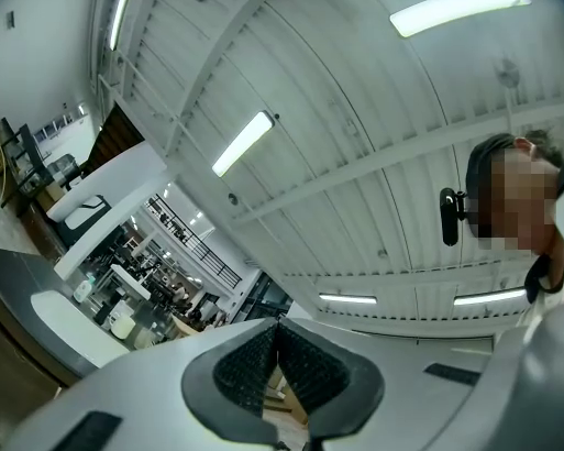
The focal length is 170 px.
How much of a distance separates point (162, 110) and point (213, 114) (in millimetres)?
1278

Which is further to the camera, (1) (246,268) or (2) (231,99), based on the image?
(1) (246,268)

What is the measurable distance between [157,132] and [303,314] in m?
6.134

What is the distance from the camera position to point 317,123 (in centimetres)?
152.1

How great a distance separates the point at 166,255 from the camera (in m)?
7.099

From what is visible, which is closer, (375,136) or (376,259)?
(375,136)

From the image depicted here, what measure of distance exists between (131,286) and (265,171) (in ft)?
8.063

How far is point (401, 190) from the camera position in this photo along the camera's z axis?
5.046 ft

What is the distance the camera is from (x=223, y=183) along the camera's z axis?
9.092 ft

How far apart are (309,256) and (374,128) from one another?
7.557 feet

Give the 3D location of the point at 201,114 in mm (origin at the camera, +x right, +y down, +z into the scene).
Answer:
(-1113, -1587, 1990)

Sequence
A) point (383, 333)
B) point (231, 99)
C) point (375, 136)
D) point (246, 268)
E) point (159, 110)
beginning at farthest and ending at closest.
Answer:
point (246, 268) → point (383, 333) → point (159, 110) → point (231, 99) → point (375, 136)

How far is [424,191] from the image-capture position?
1406 mm

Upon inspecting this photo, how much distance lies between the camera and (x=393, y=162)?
128.7 cm

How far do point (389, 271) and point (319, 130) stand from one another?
2258 mm

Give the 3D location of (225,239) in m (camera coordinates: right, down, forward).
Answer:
(-2.990, 0.720, 8.543)

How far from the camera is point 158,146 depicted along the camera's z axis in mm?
2529

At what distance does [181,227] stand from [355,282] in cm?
787.7

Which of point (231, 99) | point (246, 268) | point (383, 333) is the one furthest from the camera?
point (246, 268)

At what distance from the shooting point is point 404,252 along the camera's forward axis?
1.976m

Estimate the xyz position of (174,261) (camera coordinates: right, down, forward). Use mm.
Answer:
(-5419, 1751, 7312)

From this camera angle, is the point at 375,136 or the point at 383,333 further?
the point at 383,333

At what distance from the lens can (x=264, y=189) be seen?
2453 millimetres
